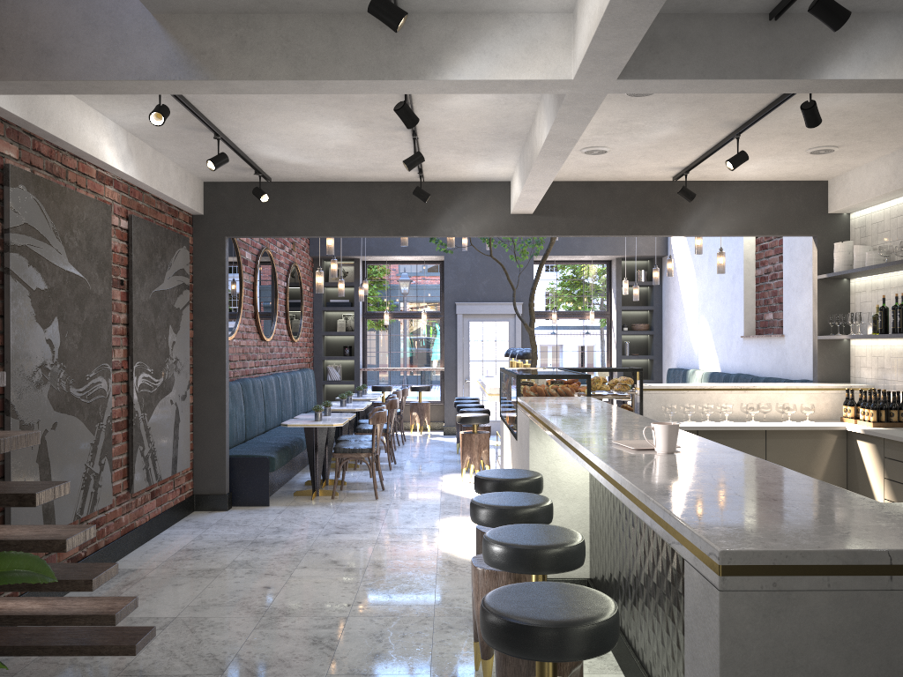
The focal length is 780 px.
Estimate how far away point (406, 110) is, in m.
4.309
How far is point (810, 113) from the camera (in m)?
4.314
